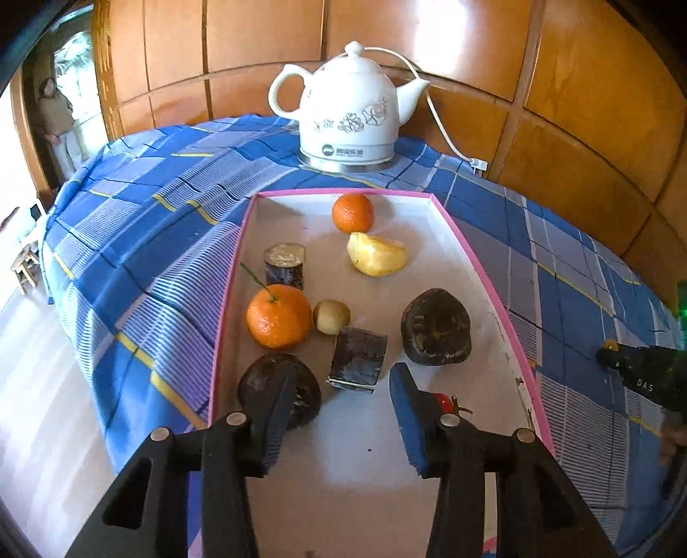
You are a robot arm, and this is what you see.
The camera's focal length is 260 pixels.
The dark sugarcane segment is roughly 2.5 cm across.
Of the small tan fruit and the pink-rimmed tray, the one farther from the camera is the pink-rimmed tray.
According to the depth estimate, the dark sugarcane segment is 12.9 cm from the camera.
